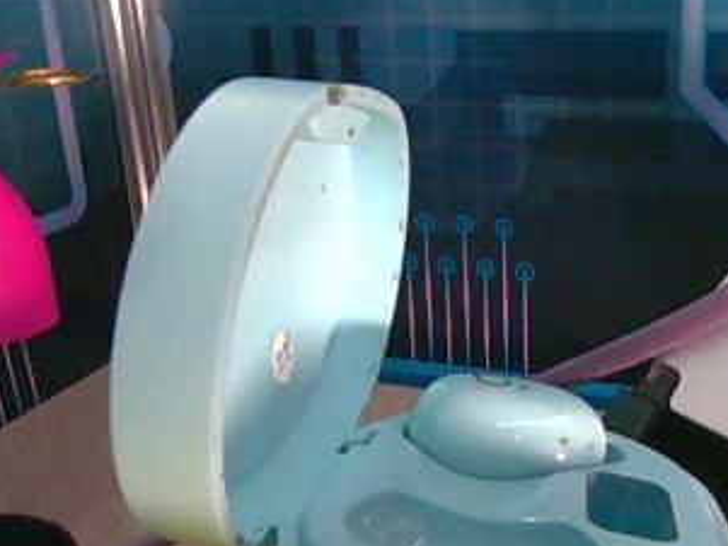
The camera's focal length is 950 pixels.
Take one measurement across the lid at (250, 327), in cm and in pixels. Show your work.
True size ≈ 3.7 cm
Opposite edges: (200, 543), (309, 82)
Size in pixels = √((309 − 200)² + (543 − 82)²) = 474 px
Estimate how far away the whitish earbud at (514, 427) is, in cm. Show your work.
True size ≈ 1.9 cm
Opposite edges: (409, 427), (601, 427)
Size in pixels = 601 − 409 = 192 px
Depth = focal length × true size ÷ size in pixels = 950 × 1.9 ÷ 192 = 9.4 cm
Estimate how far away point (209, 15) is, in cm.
83.6
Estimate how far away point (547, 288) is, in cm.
82.1
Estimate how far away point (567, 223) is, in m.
0.795
